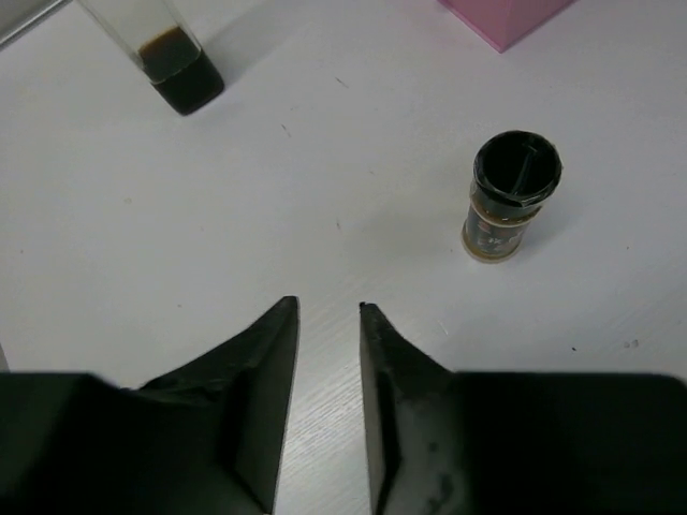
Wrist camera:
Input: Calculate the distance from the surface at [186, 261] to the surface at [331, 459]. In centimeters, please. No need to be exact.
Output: ~19 cm
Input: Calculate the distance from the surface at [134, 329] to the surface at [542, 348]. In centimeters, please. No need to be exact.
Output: ~30 cm
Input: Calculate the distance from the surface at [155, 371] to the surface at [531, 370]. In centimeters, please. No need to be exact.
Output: ~27 cm
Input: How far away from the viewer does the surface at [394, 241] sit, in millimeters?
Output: ~313 mm
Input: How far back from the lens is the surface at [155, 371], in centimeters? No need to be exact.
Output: ~32 cm
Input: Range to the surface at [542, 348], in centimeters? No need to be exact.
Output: ~27 cm
